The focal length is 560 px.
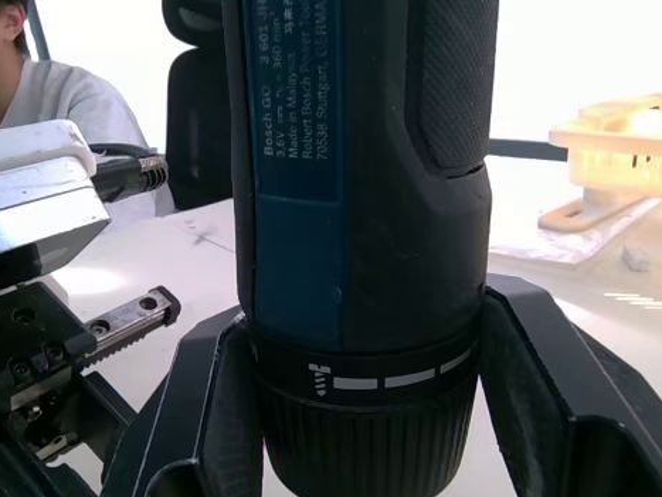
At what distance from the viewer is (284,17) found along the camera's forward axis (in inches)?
2.55

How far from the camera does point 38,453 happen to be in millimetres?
158

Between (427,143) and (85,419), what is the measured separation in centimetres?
14.0

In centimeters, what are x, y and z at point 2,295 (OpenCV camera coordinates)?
(-9.0, 1.3, 14.7)

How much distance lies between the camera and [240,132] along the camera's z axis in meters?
0.073

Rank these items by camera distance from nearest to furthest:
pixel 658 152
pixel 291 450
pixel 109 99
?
pixel 291 450
pixel 658 152
pixel 109 99

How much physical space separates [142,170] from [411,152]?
11.7 cm

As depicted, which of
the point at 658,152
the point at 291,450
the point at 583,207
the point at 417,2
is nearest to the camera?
the point at 417,2

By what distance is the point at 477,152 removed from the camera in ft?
0.239

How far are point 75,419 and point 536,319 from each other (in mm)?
142

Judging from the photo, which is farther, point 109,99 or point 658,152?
point 109,99

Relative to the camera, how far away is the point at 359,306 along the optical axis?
0.240 ft

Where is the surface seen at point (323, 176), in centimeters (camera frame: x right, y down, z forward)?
(-0.1, -0.9, 6.9)

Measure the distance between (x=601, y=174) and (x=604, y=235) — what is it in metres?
0.084

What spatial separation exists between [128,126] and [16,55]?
0.668 feet

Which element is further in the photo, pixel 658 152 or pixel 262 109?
pixel 658 152

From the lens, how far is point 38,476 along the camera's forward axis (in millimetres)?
132

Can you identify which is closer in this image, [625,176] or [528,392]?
[528,392]

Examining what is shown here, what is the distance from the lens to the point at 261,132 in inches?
2.77

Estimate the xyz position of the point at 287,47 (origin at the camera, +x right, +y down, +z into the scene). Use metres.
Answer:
(-0.005, -0.023, 0.066)

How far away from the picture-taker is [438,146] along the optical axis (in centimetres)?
6.9

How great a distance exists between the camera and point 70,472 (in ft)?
0.441

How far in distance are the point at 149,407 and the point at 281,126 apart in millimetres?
39
